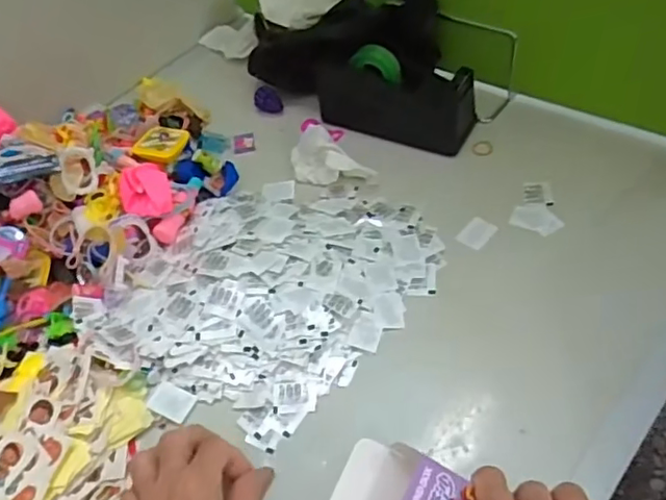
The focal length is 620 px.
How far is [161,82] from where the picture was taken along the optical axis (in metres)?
0.712

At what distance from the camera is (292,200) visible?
576mm

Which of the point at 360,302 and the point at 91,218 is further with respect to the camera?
the point at 91,218

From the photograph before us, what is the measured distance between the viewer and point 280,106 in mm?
663

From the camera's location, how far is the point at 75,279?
53.1 cm

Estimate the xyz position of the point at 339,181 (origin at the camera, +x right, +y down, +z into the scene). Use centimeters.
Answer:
(0.6, -6.5, 58.9)

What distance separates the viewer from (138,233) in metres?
0.536

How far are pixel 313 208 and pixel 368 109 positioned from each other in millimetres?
131

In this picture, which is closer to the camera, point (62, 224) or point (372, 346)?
point (372, 346)

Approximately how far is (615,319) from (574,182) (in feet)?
0.448

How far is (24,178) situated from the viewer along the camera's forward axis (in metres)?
0.508

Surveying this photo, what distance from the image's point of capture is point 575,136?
585 millimetres

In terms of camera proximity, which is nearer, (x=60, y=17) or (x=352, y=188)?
(x=352, y=188)

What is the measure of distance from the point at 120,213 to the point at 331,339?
0.225m

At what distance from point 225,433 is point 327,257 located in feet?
0.519

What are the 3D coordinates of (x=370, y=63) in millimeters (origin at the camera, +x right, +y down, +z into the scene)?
(36, -176, 581)

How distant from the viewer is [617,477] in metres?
0.394

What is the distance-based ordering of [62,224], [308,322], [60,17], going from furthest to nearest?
[60,17] → [62,224] → [308,322]

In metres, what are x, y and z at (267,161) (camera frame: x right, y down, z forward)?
(-0.065, -0.088, 0.618)

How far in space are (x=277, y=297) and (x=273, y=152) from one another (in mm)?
201

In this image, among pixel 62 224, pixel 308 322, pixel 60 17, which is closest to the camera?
pixel 308 322

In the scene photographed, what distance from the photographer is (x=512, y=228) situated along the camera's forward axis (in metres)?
0.535

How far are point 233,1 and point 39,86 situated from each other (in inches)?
10.52
